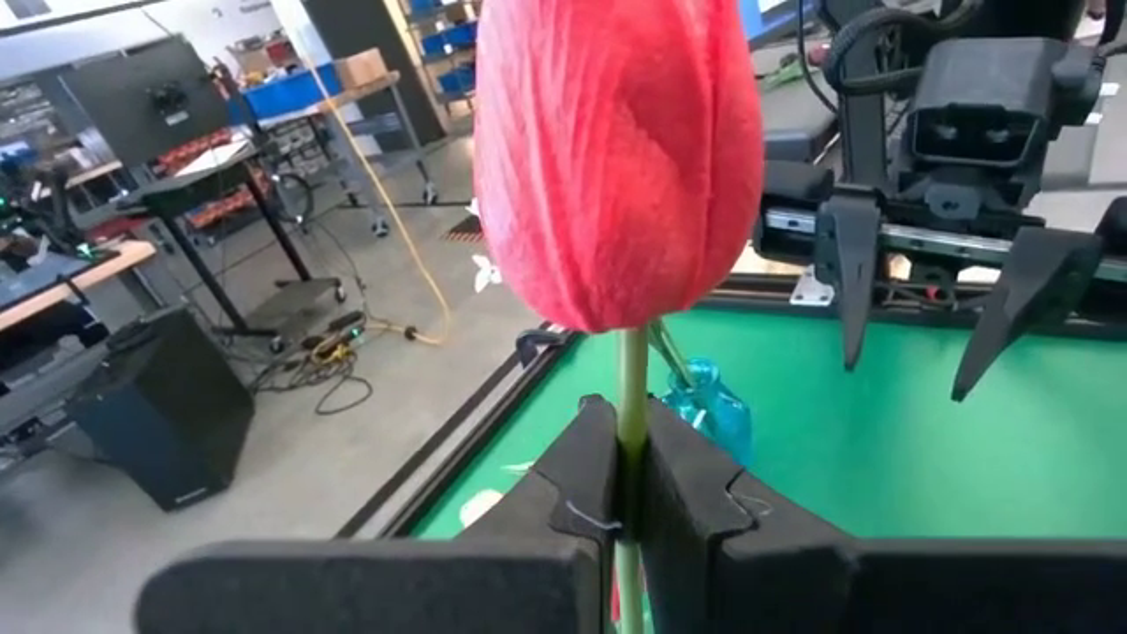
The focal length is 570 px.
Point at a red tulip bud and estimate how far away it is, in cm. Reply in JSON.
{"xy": [615, 159], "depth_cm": 7.4}
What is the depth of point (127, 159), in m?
2.663
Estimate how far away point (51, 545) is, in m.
2.238
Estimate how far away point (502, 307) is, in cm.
286.9
